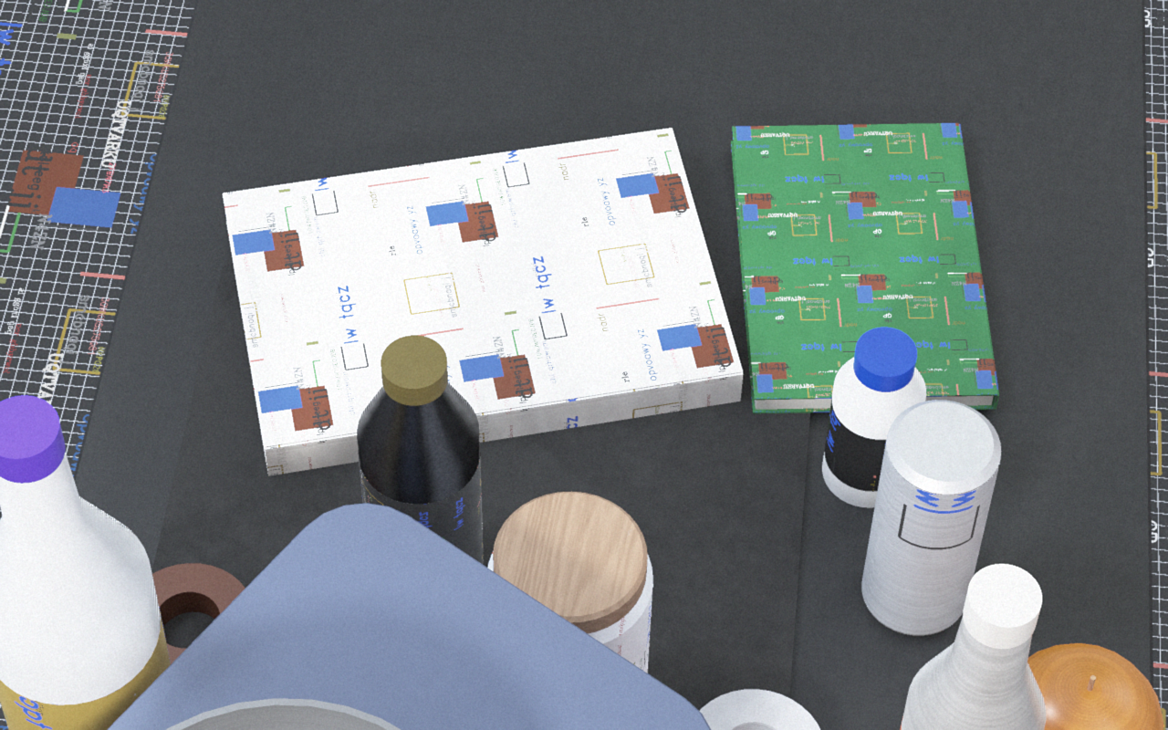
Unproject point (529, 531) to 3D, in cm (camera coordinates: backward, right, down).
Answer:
(-126.8, -2.4, 7.4)

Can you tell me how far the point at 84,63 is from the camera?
9.243 feet

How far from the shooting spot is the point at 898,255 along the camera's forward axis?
60.20 inches

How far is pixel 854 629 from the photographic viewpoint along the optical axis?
55.51 inches

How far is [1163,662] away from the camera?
2429mm

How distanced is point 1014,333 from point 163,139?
19.01 inches

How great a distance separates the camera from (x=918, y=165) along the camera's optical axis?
5.139 feet

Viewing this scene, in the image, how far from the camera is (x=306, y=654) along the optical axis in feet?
3.919

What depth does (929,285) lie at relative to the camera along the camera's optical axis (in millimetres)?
1517

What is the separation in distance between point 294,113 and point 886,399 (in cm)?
41.1

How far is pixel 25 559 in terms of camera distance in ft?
3.778

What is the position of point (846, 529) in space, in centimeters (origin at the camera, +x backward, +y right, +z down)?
(-144.4, 13.3, 8.4)

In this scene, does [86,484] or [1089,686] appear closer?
[1089,686]

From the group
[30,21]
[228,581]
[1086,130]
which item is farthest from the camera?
[30,21]

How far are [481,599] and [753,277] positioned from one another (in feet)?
1.199

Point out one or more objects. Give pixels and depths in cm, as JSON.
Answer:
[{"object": "bottle", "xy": [422, 445], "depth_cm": 129.4}, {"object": "can", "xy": [930, 516], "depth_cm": 131.8}]

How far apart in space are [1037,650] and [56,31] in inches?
66.52

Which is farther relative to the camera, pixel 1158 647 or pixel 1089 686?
pixel 1158 647
